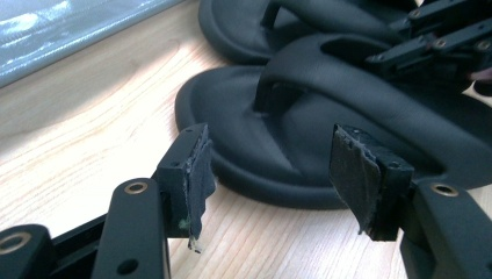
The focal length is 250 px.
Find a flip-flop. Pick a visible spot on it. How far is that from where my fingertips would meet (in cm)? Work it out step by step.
Where the fingertips would meet: at (268, 144), depth ≈ 11.2 cm
Flip-flop: at (248, 31), depth ≈ 22.3 cm
Ahead = object depth - fingertip depth = 22.3 - 11.2 = 11.1 cm
Right of the fingertips ≈ -0.7 cm
Down from the fingertips ≈ -9.7 cm
Total distance = √(ahead² + right² + down²) = √(11.1² + (-0.7)² + (-9.7)²) = 14.8 cm
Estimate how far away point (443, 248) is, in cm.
5.3
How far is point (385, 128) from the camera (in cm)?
14.5
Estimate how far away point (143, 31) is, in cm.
20.5
